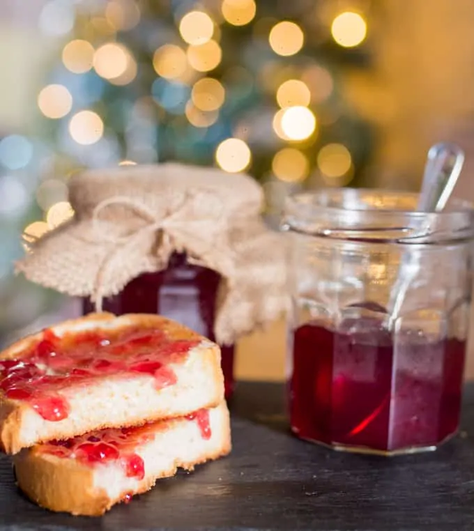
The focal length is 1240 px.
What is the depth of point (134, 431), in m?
0.451
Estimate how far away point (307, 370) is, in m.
0.499
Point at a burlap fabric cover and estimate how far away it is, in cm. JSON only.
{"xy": [159, 228], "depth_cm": 50.6}
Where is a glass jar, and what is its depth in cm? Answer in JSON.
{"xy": [364, 325], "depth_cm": 48.8}
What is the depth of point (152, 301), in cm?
52.2
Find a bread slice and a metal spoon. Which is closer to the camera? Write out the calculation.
Bread slice: at (118, 473), depth ≈ 43.3 cm
Metal spoon: at (428, 202), depth ≈ 51.3 cm
Comparison: 43.3 < 51.3
Closer to the camera: bread slice
